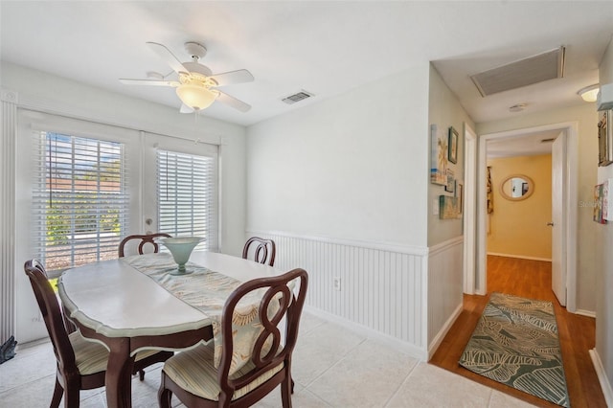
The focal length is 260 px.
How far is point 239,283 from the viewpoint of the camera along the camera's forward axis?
155 centimetres

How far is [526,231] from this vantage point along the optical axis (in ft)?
19.2

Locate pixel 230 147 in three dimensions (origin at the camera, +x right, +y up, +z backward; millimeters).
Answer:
(-1090, 816, -3705)

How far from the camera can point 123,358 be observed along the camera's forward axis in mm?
1039

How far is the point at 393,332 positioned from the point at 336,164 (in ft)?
5.52

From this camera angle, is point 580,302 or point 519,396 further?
point 580,302

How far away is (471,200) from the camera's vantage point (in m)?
3.58

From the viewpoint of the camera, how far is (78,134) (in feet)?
8.10

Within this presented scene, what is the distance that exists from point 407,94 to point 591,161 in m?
2.49

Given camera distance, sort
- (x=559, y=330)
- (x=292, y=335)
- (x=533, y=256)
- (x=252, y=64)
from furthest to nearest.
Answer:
(x=533, y=256) → (x=559, y=330) → (x=252, y=64) → (x=292, y=335)

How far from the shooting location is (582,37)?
5.68ft

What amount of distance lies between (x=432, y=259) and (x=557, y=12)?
5.82 feet

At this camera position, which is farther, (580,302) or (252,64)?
(580,302)

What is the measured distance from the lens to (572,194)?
3.00 metres

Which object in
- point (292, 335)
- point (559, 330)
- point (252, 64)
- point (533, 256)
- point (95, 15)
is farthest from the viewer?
point (533, 256)

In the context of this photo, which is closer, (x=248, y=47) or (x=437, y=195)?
(x=248, y=47)

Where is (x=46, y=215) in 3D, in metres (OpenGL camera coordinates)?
(-2.31, -0.11, -2.30)

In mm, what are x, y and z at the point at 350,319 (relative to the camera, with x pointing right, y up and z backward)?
(437, -1158, -2598)

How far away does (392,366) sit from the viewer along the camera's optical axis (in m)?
2.01

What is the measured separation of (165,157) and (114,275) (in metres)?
1.77

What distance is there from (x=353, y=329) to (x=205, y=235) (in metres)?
2.22

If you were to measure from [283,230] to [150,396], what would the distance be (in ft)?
6.63

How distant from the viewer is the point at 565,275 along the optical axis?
3107mm
